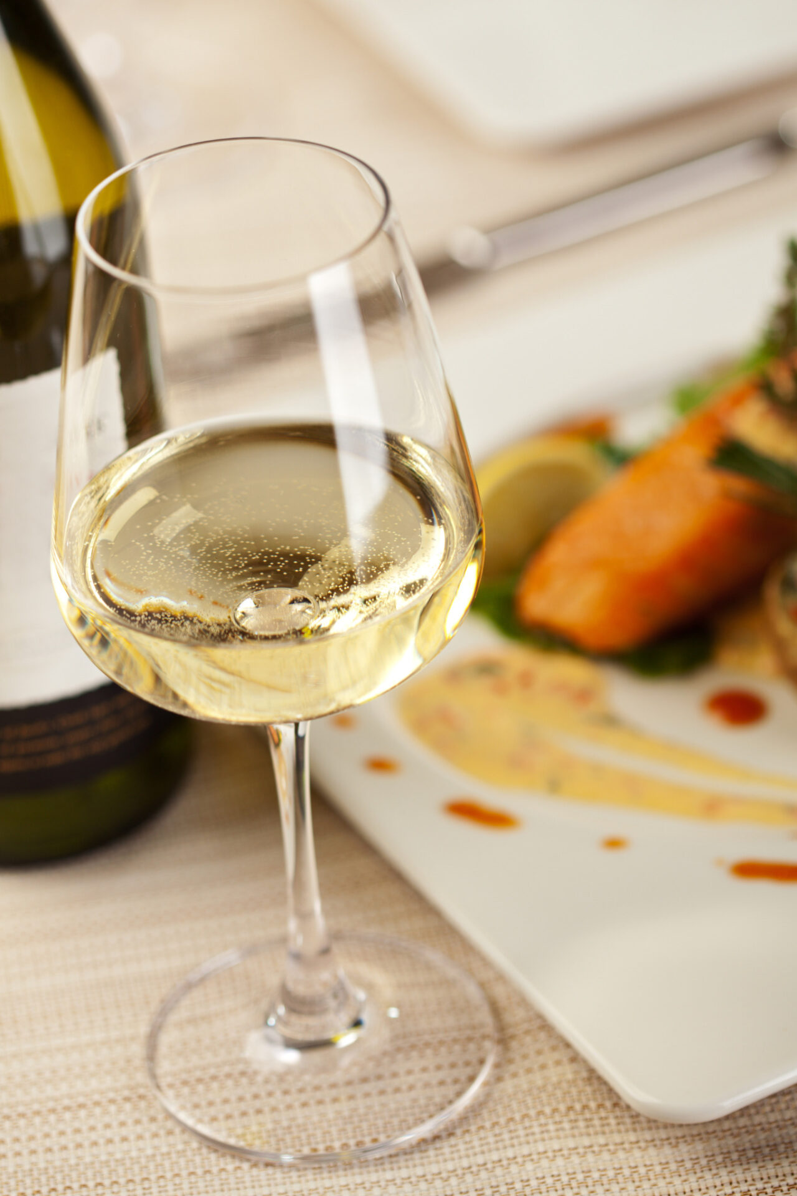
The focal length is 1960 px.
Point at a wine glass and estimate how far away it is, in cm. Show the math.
Location: (275, 590)
Opposite edges: (225, 145), (332, 1157)
Span in pixels = √((332 − 225)² + (1157 − 145)²) = 1018 px
Real span ≈ 19.5 cm
Distance from the camera = focal length × real span / span in pixels = 1960 × 19.5 / 1018 = 37.5 cm
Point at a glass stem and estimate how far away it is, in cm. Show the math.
Location: (309, 942)
Opposite edges: (286, 722), (319, 1046)
Span in pixels = √((319 − 286)² + (1046 − 722)²) = 326 px
Real span ≈ 7.1 cm
Distance from the camera = focal length × real span / span in pixels = 1960 × 7.1 / 326 = 42.7 cm
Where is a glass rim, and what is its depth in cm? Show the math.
Location: (226, 289)
Opposite edges: (78, 242), (391, 201)
Span in pixels = √((391 − 78)² + (242 − 201)²) = 316 px
Real span ≈ 5.8 cm
Distance from the camera = focal length × real span / span in pixels = 1960 × 5.8 / 316 = 36.0 cm
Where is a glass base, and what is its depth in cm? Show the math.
Location: (331, 1077)
Opposite edges: (149, 1071), (496, 1039)
Span in pixels = √((496 − 149)² + (1071 − 1039)²) = 348 px
Real span ≈ 7.5 cm
Distance from the camera = focal length × real span / span in pixels = 1960 × 7.5 / 348 = 42.2 cm
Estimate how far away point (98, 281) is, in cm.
36.6
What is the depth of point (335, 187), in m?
0.377
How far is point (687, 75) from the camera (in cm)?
76.9
